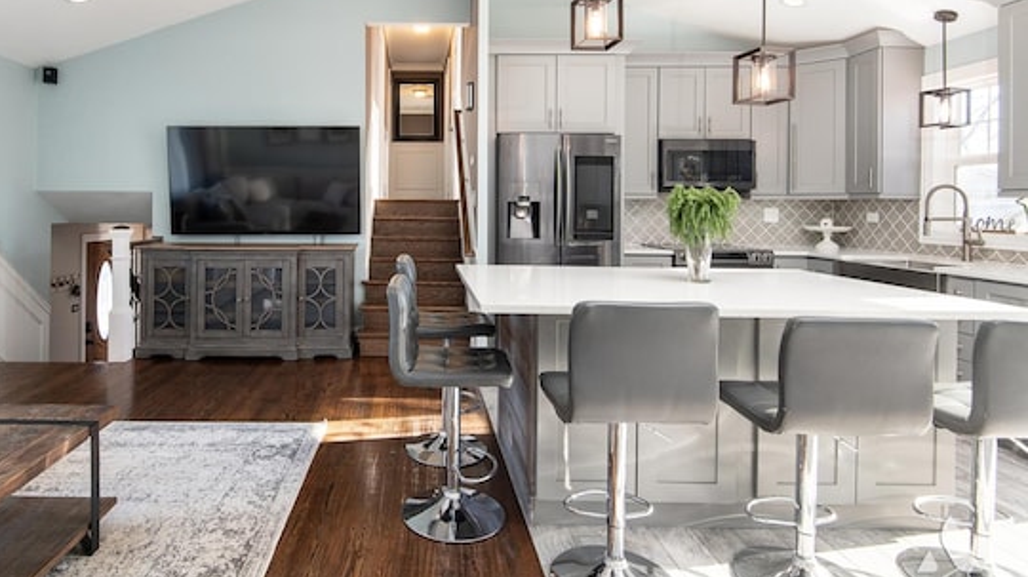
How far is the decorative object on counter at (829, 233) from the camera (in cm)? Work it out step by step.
Edges: (803, 228), (852, 228)
True size: about 37.6 cm
Size in the image = 852 - 803 = 49 px
Focal length: about 680 px
Depth = focal length * true size / size in the image = 680 * 37.6 / 49 = 521.8 cm
